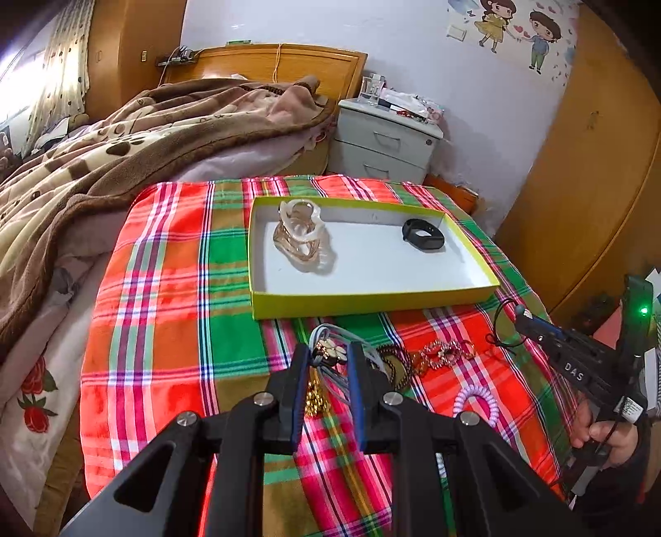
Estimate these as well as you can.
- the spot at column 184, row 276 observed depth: 22 cm
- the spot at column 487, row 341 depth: 24 cm
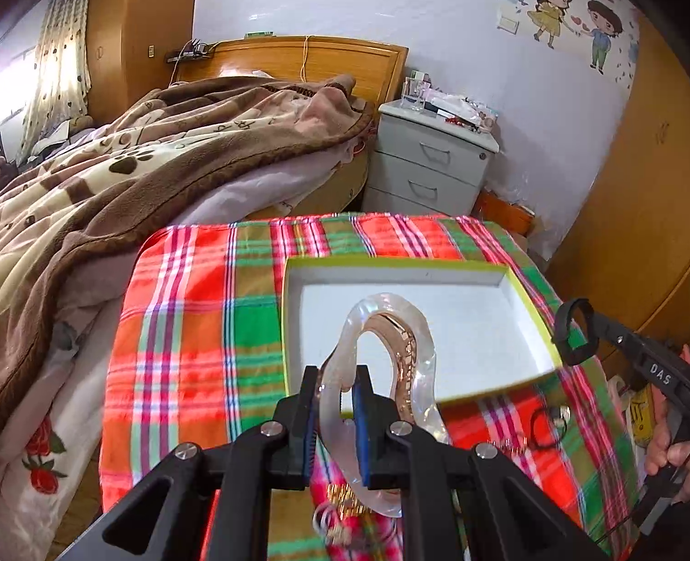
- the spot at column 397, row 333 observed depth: 12 cm
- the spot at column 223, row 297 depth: 26 cm
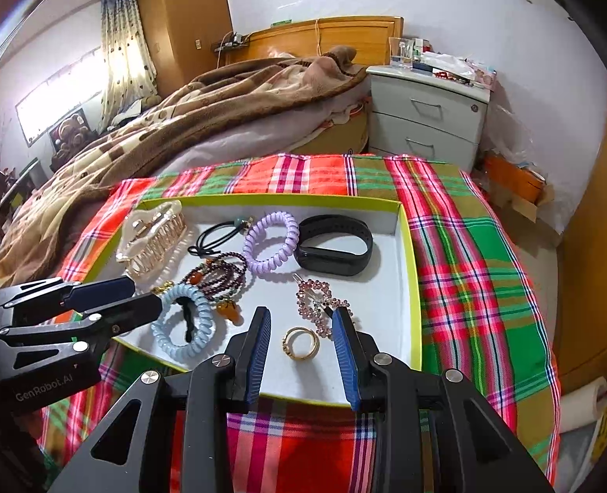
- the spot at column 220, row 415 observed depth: 5 cm
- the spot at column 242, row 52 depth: 133 cm
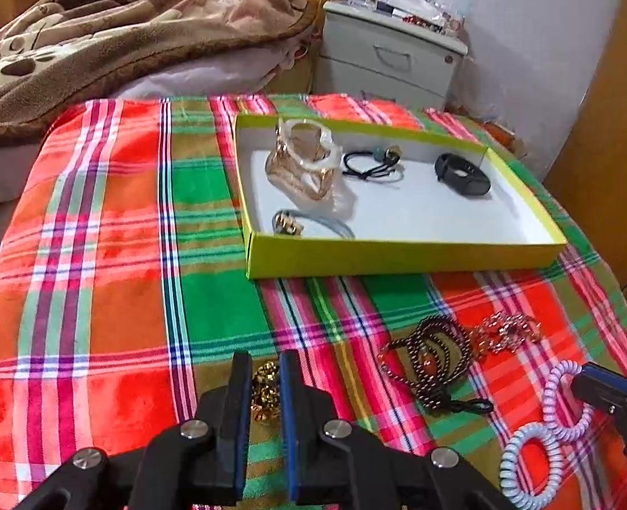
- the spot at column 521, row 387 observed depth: 19 cm
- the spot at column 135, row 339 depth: 15 cm
